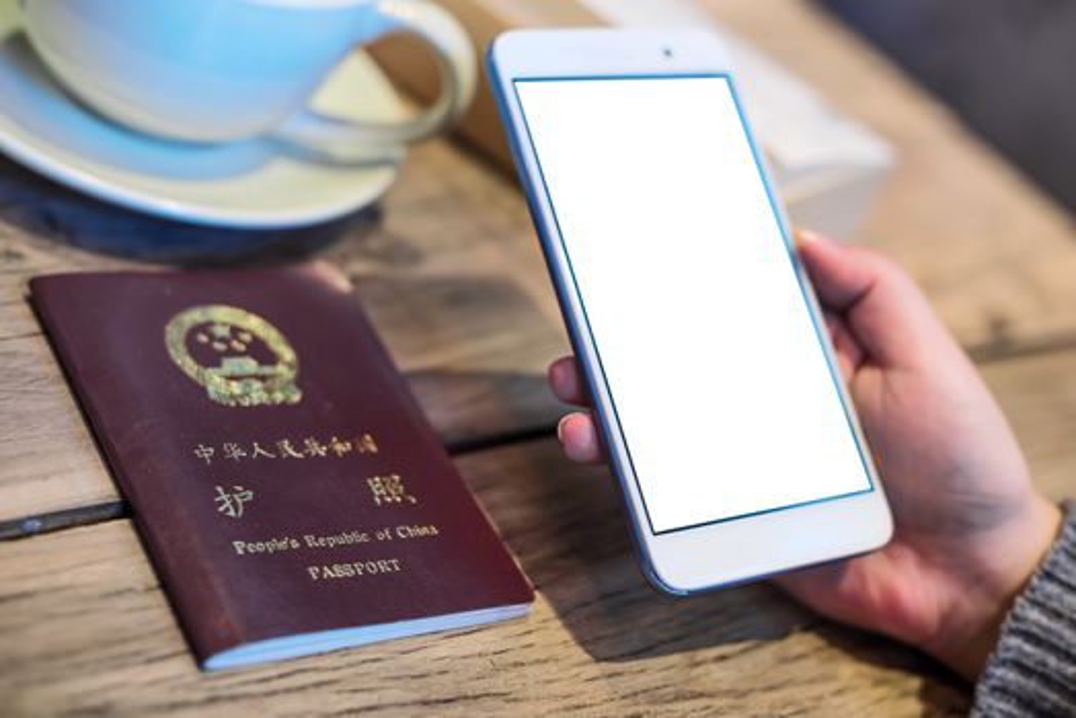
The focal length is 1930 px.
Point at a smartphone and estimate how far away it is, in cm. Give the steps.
Location: (684, 308)
Edge pixels: (582, 33), (787, 567)
Apparent size = sqrt((787 - 582)^2 + (567 - 33)^2) = 572 px
Physical size: about 15.6 cm
Depth = focal length * physical size / apparent size = 1930 * 15.6 / 572 = 52.6 cm
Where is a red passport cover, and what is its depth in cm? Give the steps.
Location: (274, 462)
Edge pixels: (81, 273), (454, 626)
Apparent size = sqrt((454 - 81)^2 + (626 - 273)^2) = 514 px
Physical size: about 13.2 cm
Depth = focal length * physical size / apparent size = 1930 * 13.2 / 514 = 49.6 cm
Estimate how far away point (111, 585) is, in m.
0.457
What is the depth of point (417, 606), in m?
0.478
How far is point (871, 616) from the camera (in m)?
0.557
